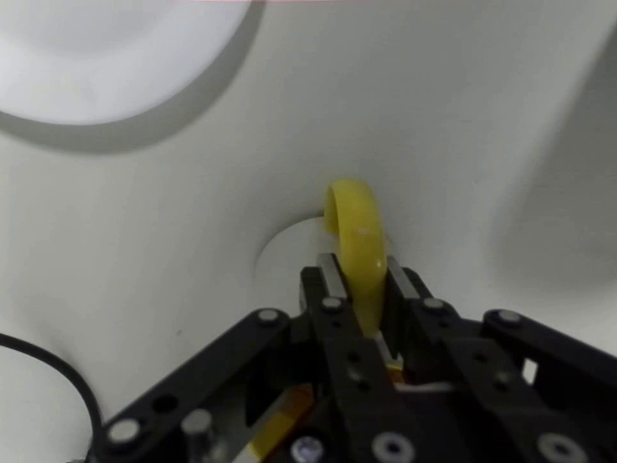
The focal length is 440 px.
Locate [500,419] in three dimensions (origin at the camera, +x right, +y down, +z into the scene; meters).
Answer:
(0.033, 0.032, 0.079)

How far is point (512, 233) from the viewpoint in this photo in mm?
237

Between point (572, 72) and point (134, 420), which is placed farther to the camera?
point (572, 72)

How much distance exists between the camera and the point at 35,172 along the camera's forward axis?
21.9 centimetres

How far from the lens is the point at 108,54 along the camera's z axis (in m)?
0.185

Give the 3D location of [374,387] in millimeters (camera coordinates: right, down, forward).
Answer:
(13, 30, 87)

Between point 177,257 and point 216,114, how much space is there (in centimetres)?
8.8

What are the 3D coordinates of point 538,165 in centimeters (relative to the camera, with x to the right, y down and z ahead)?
(10.7, -3.1, 21.8)

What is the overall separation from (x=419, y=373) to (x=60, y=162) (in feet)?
0.648

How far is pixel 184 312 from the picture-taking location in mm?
267

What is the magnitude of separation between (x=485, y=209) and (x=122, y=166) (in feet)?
0.608

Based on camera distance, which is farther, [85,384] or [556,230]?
[85,384]

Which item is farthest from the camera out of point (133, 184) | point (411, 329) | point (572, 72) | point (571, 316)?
point (571, 316)

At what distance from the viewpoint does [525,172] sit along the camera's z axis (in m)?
0.219

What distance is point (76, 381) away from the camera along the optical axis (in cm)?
29.6

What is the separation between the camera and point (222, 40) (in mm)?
172

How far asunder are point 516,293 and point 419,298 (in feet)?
0.474

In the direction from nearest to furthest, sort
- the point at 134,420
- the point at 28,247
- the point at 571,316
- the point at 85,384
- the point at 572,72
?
the point at 134,420
the point at 572,72
the point at 28,247
the point at 571,316
the point at 85,384

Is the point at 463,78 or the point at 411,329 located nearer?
the point at 411,329

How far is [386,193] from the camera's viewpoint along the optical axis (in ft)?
0.739

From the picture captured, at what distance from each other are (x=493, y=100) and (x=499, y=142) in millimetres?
20

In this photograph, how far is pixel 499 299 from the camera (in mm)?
260

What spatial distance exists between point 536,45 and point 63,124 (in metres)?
0.215
